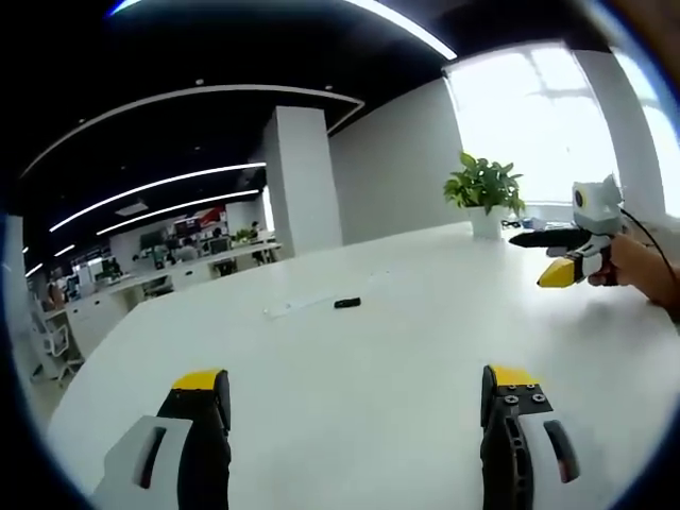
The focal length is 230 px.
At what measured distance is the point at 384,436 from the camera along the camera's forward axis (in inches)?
4.73

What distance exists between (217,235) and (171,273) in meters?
2.638

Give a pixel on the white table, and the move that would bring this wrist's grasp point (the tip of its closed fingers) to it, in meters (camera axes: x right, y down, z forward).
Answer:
[404,351], offset (0.058, 0.036, 0.092)

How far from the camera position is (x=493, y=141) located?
1720 mm

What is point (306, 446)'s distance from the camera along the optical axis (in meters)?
0.117

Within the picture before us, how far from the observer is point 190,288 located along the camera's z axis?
0.683 metres

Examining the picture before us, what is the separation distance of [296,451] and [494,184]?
0.944 meters

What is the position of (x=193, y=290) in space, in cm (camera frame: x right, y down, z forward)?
(-54.7, 8.2, 64.6)

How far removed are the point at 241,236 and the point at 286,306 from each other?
493.8 cm

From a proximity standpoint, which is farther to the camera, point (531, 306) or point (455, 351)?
point (531, 306)

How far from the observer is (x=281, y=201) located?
2.633m

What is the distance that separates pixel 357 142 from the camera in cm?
307.4

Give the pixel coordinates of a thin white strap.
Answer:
(303,307)

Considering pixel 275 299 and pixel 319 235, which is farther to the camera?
pixel 319 235

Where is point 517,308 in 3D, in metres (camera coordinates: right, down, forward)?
(0.225, 0.056, 0.238)

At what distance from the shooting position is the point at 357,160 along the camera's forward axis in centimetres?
318.8

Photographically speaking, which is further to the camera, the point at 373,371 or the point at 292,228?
the point at 292,228

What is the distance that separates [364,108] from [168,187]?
4506 millimetres

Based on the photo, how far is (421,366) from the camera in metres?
0.188

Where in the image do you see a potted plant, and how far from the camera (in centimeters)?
(486,191), 70.7 centimeters
